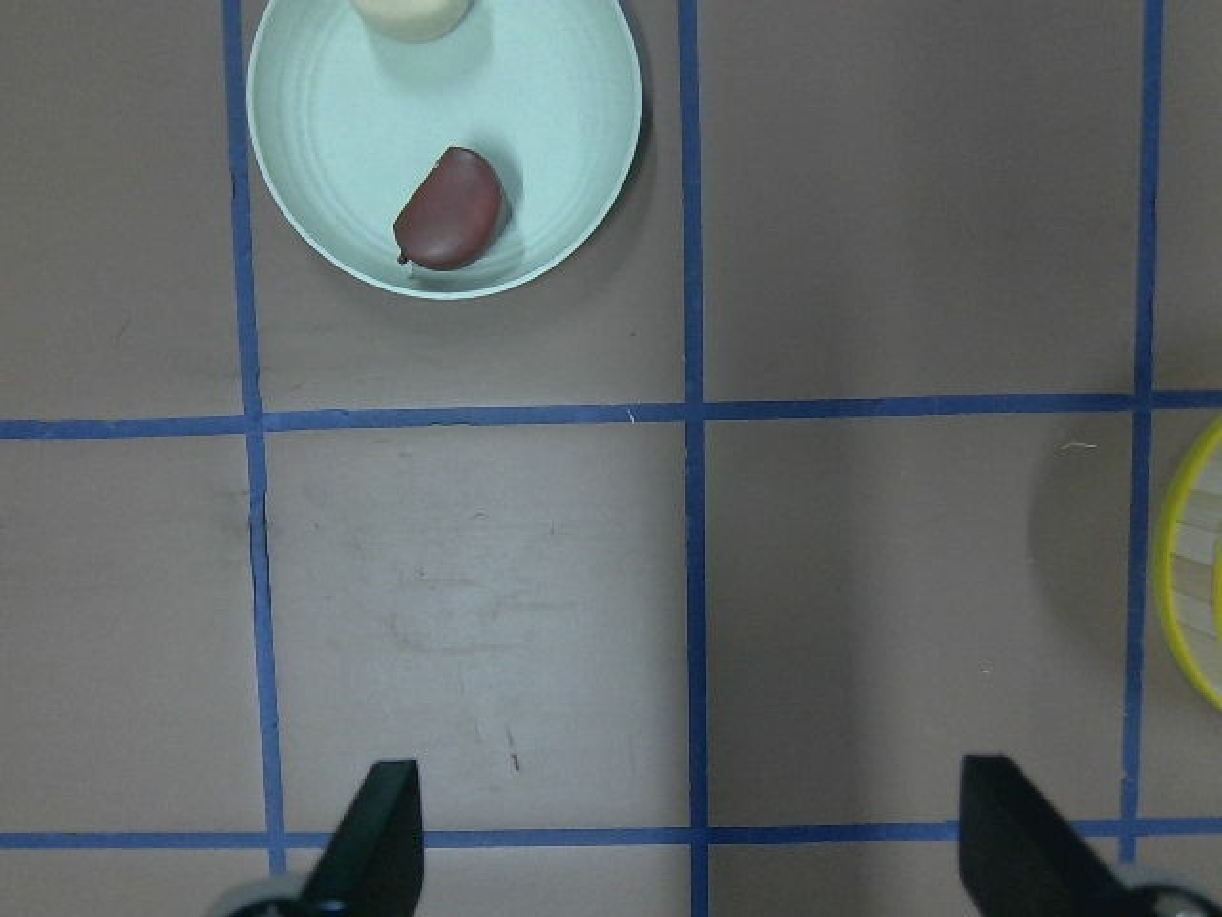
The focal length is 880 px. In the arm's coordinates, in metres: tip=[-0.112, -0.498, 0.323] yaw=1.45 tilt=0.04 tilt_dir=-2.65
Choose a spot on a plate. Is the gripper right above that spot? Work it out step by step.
Plate: pixel (354, 109)
Going straight down, the gripper lands at: (654, 524)
Error right in the image ≈ -0.157 m
Error up in the image ≈ 0.223 m
Image right, in the arm's axes = (cos(yaw), sin(yaw)) = (cos(1.45), sin(1.45)) = (0.121, 0.993)
Image up, in the arm's axes = (-sin(yaw), cos(yaw)) = (-0.993, 0.121)
Move = error right * image right + error up * image up = -0.157 * (0.121, 0.993) + 0.223 * (-0.993, 0.121) = (-0.240, -0.129) m
New position = tip + move = (-0.112, -0.498) + (-0.240, -0.129) = (-0.352, -0.627) m
Length of the move = sqrt((-0.240)^2 + (-0.129)^2) = 0.272 m
Lined up (within 0.02 m)? 0.272 >= 0.02, so no
